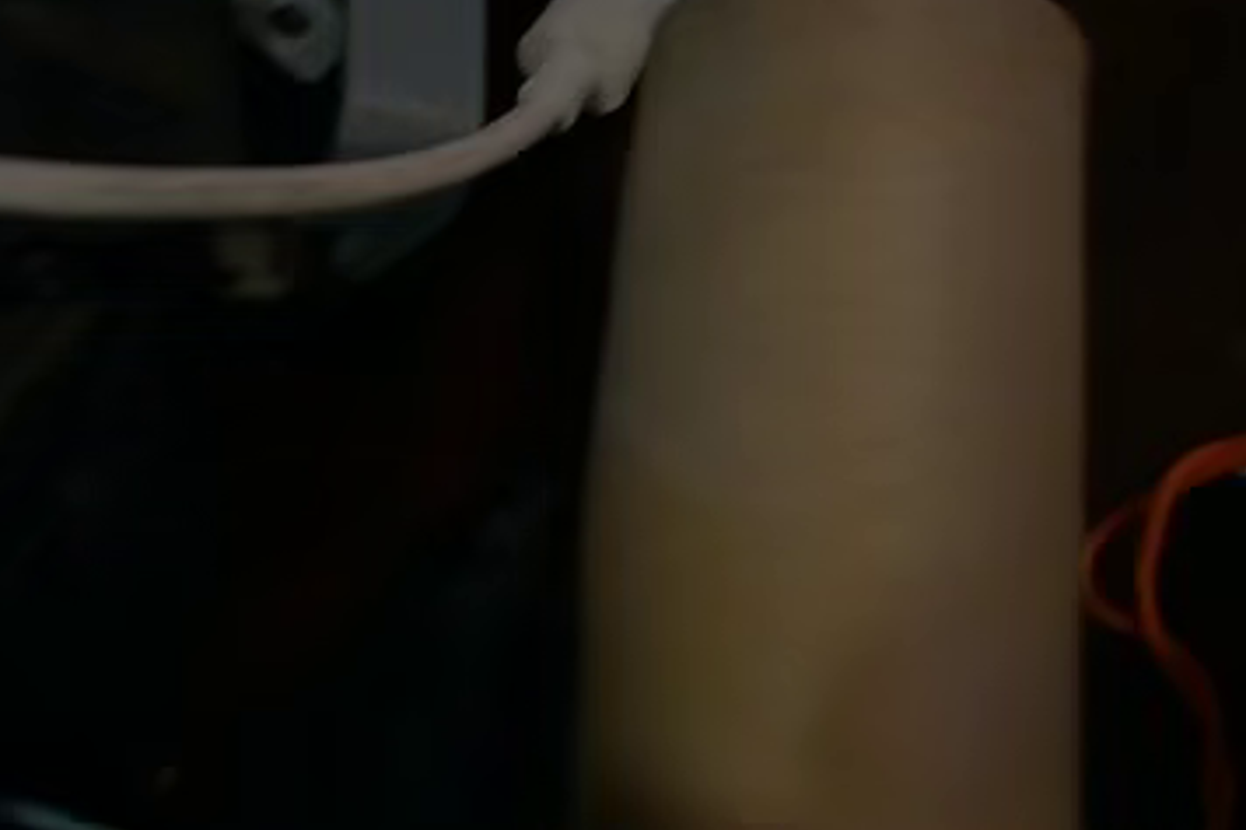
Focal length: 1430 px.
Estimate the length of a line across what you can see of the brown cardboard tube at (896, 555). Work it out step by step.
Actual size: about 3.2 cm
Opposite edges: (584, 554), (1077, 556)
Size in pixels = sqrt((1077 - 584)^2 + (556 - 554)^2) = 493 px
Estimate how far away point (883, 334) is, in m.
0.088
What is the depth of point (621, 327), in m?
0.098
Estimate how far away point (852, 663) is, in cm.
8.1
